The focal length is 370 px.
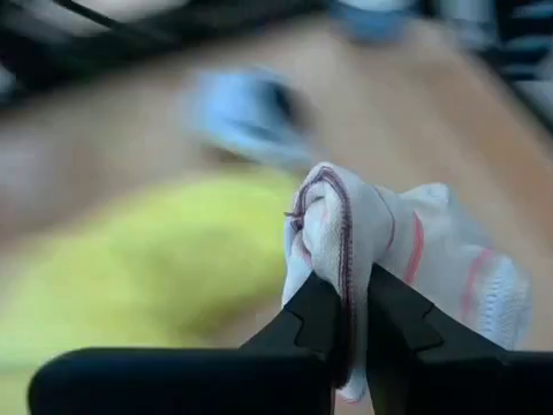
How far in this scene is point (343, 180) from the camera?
9.0 cm

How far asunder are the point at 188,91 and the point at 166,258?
197mm

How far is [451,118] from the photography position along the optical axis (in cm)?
26.4

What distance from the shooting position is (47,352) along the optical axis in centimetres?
18.5

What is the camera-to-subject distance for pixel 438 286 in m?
0.108

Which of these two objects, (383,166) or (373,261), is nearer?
(373,261)

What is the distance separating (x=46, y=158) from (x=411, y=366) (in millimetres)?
356

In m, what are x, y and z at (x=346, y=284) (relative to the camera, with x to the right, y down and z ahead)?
(0.016, 0.017, 0.082)

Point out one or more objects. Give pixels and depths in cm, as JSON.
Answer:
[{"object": "white sock", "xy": [403, 247], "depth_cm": 10.5}]

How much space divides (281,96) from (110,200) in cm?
15.1

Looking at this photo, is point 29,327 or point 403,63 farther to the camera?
point 403,63

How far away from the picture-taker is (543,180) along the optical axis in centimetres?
22.2

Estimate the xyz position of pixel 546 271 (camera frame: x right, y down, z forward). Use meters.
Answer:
(0.153, 0.036, 0.195)

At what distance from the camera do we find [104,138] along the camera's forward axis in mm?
334

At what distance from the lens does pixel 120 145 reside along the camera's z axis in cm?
32.5

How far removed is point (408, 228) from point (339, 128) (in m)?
0.189

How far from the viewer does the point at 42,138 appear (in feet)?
1.145

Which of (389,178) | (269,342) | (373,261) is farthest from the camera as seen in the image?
(389,178)
